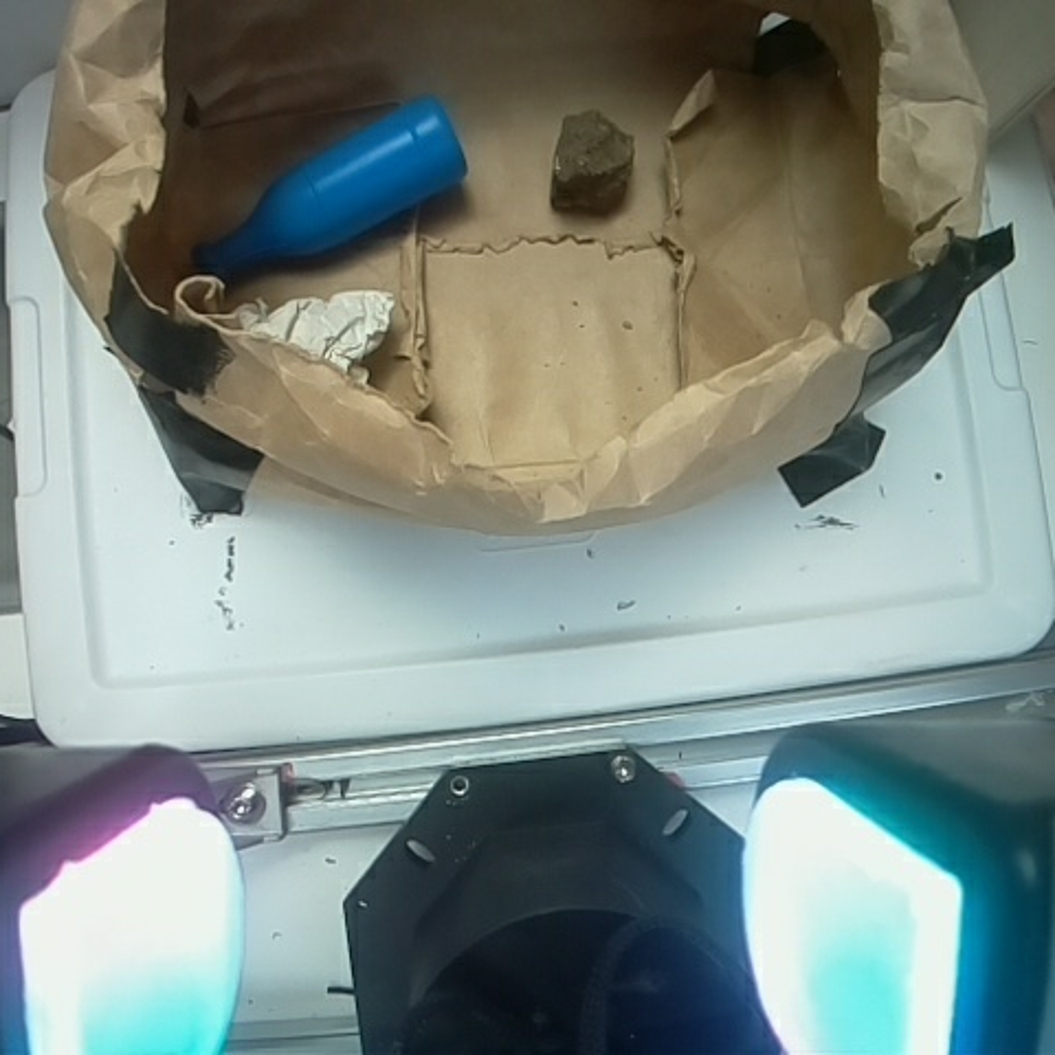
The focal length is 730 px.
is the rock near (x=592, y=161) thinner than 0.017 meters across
No

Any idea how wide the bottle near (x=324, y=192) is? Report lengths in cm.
3.3 centimeters

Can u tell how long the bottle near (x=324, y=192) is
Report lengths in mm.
110 millimeters

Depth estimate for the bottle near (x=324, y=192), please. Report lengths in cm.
26.5 centimeters

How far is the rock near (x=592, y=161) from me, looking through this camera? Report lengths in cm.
27.4 centimeters

